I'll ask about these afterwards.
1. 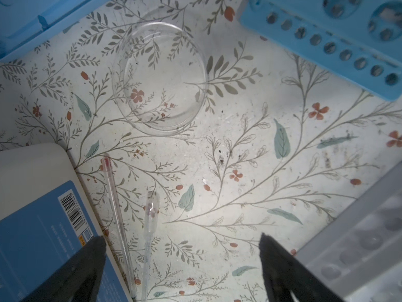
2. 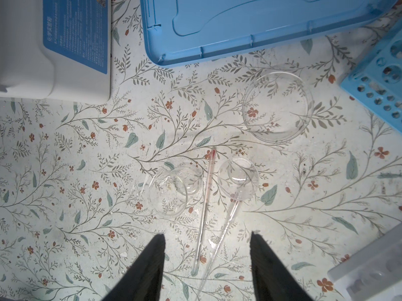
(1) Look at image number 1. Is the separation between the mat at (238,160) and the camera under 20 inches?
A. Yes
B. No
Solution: A
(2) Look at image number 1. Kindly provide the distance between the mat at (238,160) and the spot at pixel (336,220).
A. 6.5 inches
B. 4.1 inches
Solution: B
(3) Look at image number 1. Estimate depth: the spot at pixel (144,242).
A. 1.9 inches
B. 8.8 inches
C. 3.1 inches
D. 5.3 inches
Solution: B
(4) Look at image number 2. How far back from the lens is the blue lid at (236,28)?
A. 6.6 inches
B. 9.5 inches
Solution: B
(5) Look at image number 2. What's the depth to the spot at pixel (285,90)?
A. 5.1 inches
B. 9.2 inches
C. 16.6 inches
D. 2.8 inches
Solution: B
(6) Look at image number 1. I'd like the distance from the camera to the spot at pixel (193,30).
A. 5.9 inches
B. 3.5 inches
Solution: A
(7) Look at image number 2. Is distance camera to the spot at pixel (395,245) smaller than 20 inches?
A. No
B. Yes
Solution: B
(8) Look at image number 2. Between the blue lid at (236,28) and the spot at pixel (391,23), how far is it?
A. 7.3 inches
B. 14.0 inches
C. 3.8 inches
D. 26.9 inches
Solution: A
